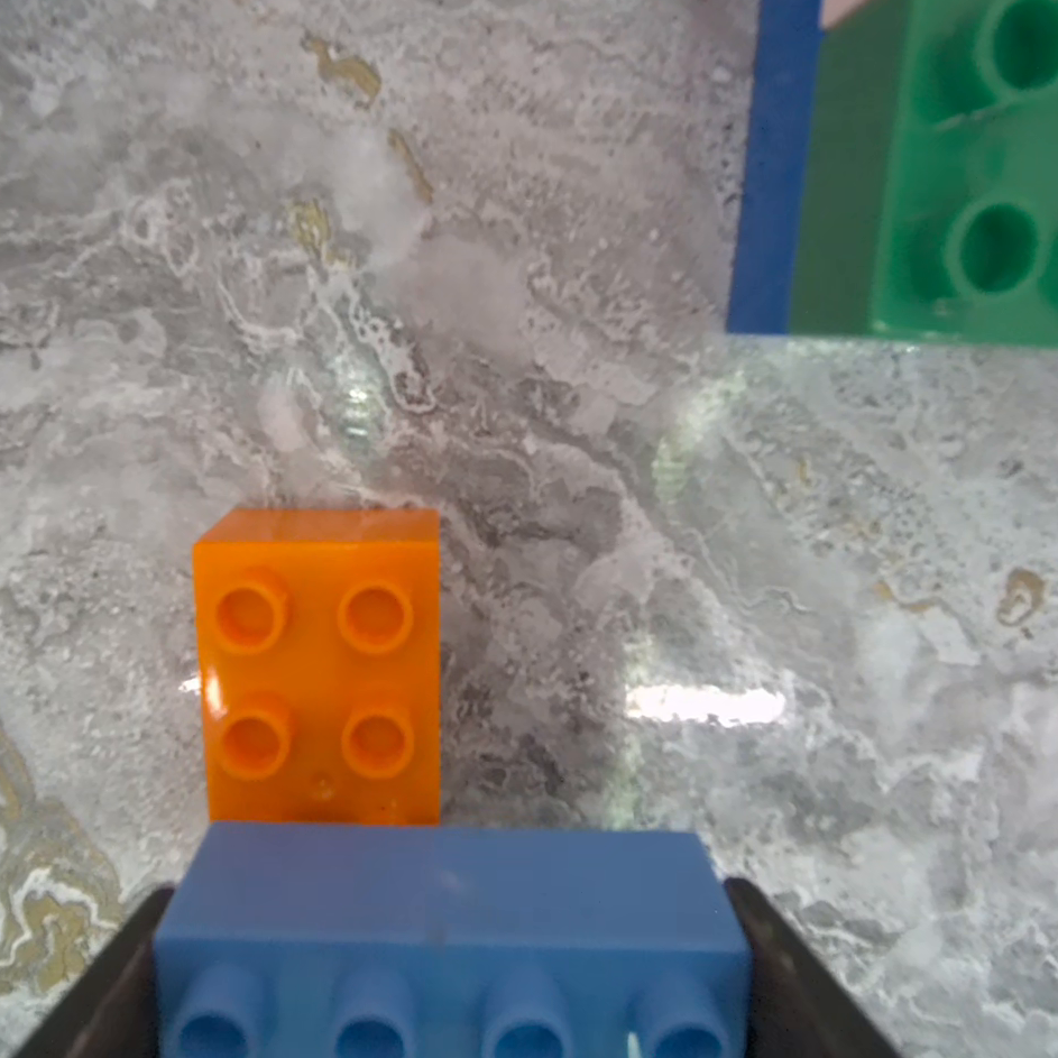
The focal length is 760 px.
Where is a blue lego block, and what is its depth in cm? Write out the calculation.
Location: (442, 999)
Edge pixels: (159, 998), (747, 998)
Size in the image = 747 - 159 = 588 px
Real size ≈ 6.1 cm
Depth = focal length × real size / size in the image = 760 × 6.1 / 588 = 7.9 cm
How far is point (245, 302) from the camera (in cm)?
10.9
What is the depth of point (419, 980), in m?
0.077
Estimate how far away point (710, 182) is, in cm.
10.7
